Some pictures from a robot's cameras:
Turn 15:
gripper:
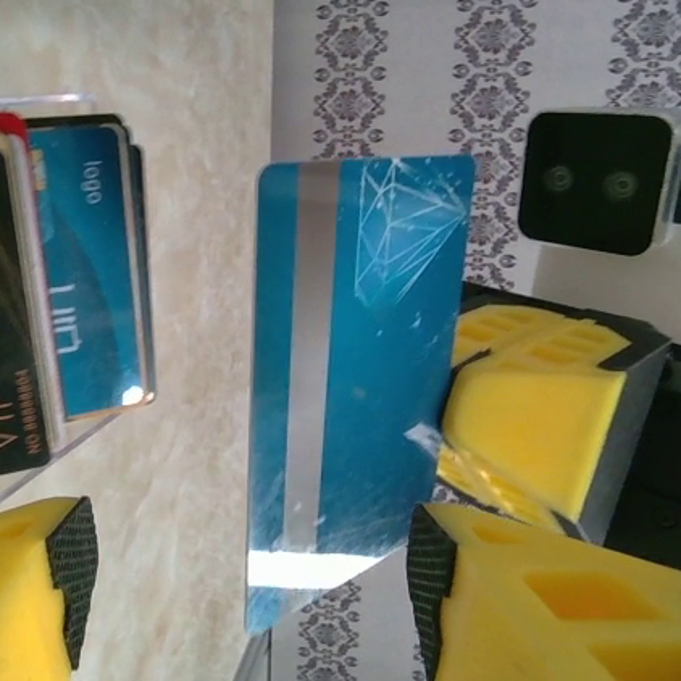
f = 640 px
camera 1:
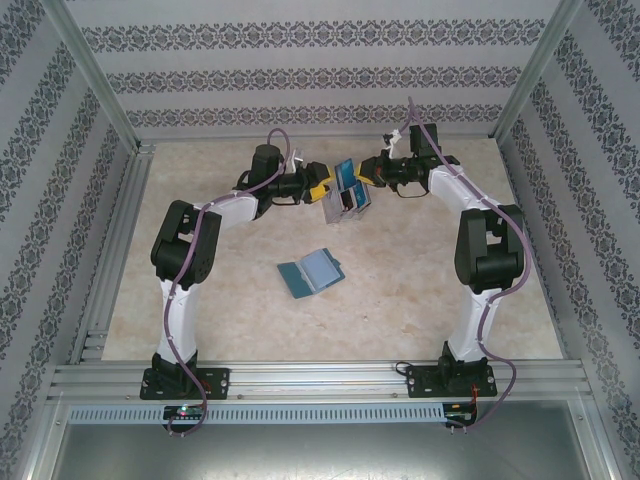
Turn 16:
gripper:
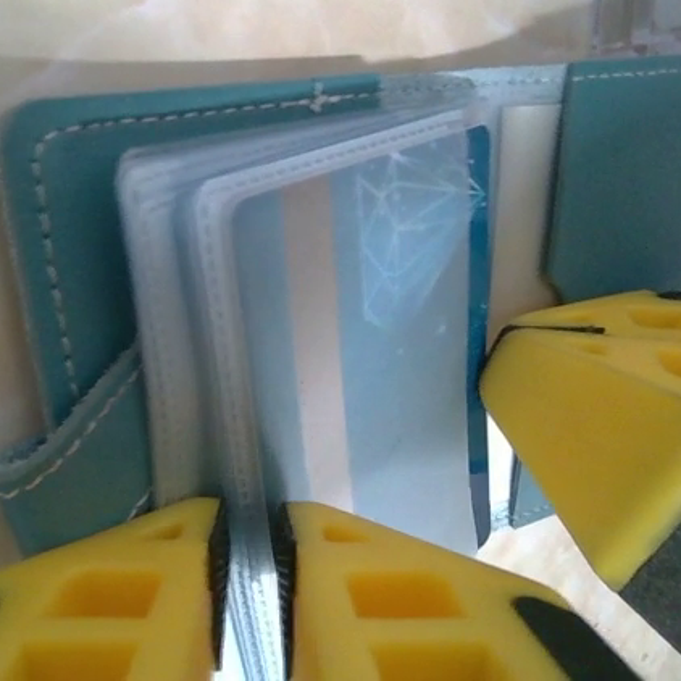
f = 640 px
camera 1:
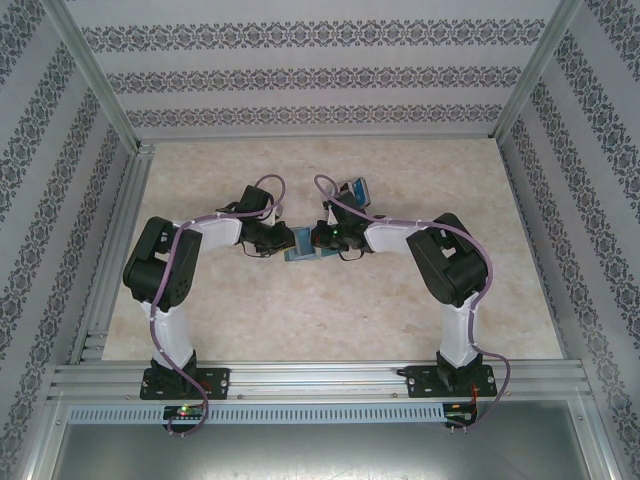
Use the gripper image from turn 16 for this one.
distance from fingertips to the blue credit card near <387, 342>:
3.5 centimeters
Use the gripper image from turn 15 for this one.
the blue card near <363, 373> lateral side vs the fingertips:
right
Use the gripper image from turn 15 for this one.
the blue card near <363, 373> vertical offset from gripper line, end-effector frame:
up: 0.9 centimeters
